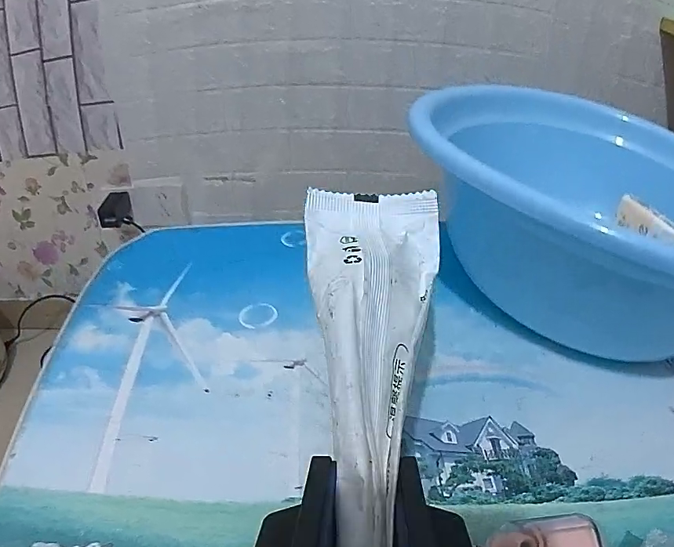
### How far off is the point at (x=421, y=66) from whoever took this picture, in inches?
about 27.5 in

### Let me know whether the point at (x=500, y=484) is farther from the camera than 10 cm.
yes

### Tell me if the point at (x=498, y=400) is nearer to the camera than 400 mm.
yes

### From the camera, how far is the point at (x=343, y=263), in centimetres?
about 16.5 cm

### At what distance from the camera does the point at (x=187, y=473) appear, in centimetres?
about 18.4 cm

